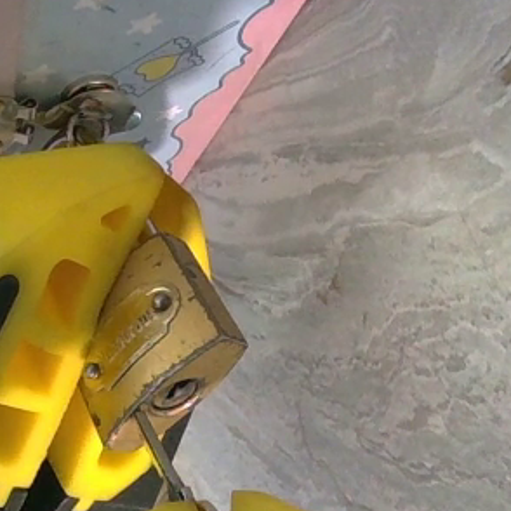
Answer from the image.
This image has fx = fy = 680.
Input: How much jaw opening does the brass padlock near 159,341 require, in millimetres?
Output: approx. 30 millimetres
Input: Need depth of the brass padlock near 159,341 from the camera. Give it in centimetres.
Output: approx. 11.1 centimetres
